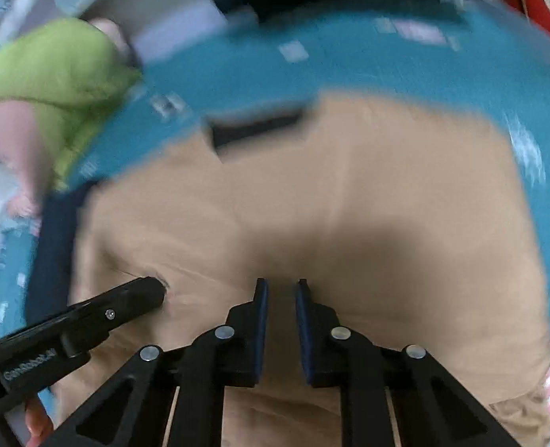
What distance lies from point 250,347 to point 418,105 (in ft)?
0.832

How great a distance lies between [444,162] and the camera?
0.527 feet

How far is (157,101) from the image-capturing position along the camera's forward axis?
0.424m

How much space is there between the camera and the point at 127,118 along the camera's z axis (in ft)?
1.479

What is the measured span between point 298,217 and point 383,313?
3.59 inches

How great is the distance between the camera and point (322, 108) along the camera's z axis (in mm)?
233

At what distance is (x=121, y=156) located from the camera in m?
0.355

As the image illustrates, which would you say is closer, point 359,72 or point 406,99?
point 406,99

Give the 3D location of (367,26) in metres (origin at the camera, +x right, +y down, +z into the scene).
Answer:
(0.167, -0.361, 0.319)

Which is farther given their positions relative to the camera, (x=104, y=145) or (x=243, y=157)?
(x=104, y=145)

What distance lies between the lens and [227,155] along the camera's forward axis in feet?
0.794

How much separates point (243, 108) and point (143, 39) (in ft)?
2.532

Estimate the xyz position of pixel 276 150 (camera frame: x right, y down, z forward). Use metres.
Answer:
(0.002, -0.068, 0.222)

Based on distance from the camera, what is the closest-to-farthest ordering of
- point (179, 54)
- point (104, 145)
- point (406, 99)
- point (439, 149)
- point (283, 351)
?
point (283, 351) < point (439, 149) < point (406, 99) < point (104, 145) < point (179, 54)

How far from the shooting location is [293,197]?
19.2 centimetres

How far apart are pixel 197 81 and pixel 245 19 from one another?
418 mm

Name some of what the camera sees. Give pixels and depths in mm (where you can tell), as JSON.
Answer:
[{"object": "teal patterned sheet", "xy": [358, 58], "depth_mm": 267}, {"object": "navy cloth", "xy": [56, 245]}, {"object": "green cloth", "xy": [53, 70]}, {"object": "tan garment", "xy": [358, 189], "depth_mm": 176}]

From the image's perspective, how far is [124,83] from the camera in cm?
51.9
